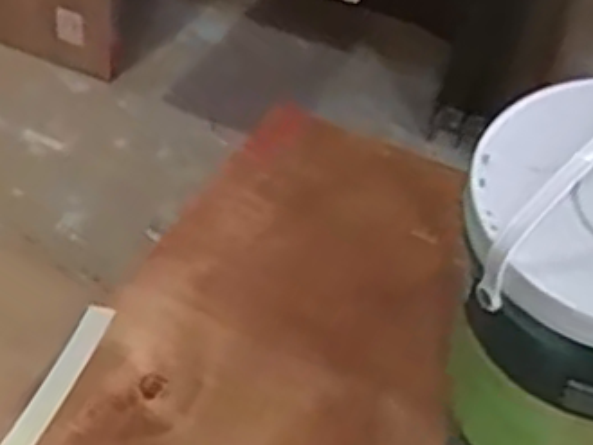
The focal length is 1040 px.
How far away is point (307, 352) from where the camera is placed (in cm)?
73.1

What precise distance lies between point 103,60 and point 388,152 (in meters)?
0.810

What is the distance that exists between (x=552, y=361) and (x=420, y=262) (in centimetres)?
34.8

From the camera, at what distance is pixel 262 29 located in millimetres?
1855

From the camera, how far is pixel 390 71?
1.746 meters

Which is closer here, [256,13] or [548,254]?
[548,254]

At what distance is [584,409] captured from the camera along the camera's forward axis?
0.511m

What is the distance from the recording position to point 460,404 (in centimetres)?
60.5

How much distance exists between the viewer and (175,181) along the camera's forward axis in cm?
144.8

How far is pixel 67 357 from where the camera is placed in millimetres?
693

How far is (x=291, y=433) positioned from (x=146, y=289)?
0.169 m

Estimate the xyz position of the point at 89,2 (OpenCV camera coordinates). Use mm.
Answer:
(-294, -312, 1512)

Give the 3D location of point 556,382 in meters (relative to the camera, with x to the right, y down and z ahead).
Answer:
(0.128, 0.079, 0.508)

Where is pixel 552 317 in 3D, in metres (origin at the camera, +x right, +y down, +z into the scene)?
(0.116, 0.043, 0.467)

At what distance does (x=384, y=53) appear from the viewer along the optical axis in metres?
1.757

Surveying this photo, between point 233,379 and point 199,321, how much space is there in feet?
0.198

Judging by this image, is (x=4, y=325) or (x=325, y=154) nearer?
(x=325, y=154)

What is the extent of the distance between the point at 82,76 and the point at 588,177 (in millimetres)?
1227

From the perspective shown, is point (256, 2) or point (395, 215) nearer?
point (395, 215)

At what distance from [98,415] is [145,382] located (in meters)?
0.037

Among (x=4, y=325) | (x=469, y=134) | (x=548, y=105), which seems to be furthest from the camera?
(x=469, y=134)

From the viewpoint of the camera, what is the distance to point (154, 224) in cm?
140.0

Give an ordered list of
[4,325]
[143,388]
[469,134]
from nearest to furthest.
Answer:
[143,388], [4,325], [469,134]
